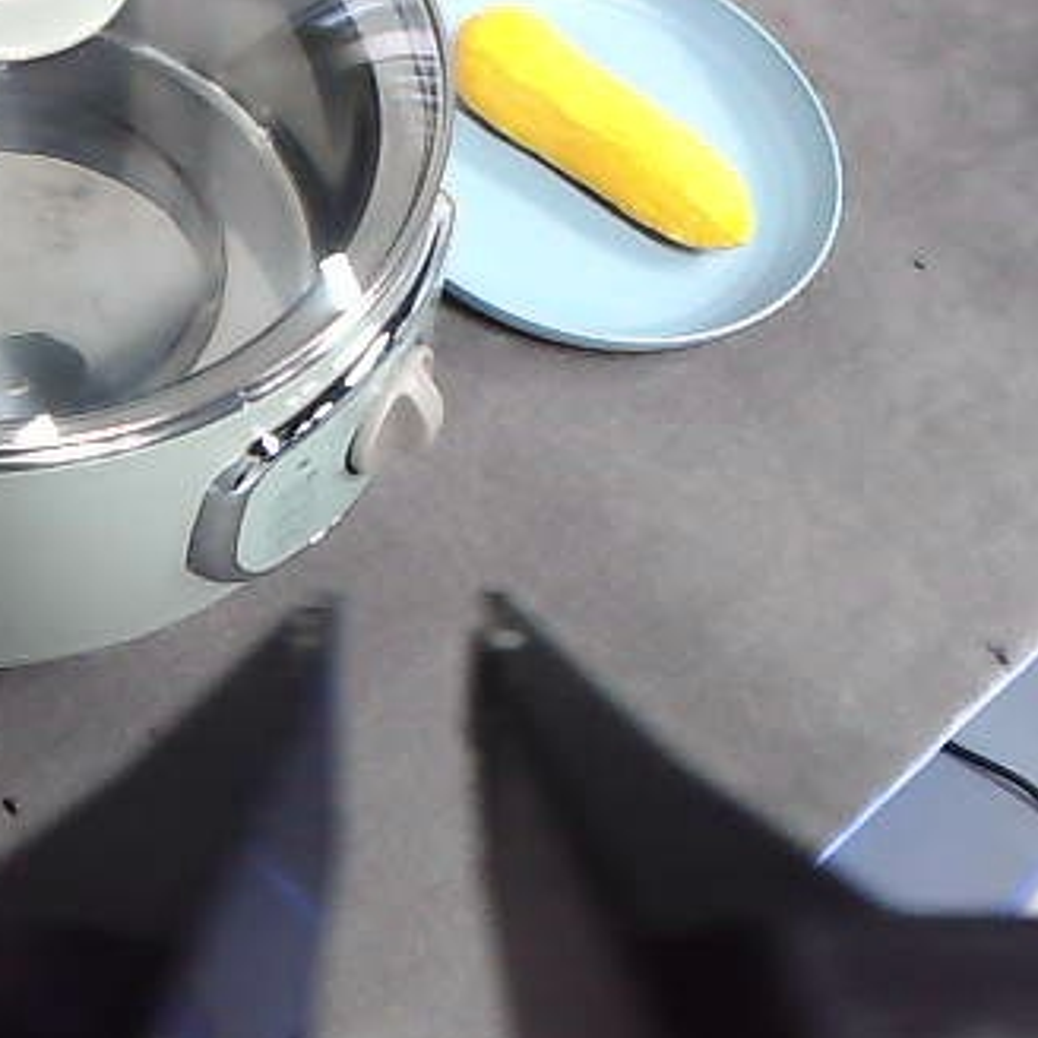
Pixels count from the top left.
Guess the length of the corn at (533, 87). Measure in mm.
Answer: 134 millimetres
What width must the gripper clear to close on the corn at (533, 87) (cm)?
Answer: 4.1 centimetres
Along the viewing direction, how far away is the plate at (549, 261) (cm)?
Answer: 52.9 centimetres
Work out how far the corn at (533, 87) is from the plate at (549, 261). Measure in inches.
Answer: 2.6 inches
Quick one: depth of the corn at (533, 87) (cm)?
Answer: 53.5 centimetres
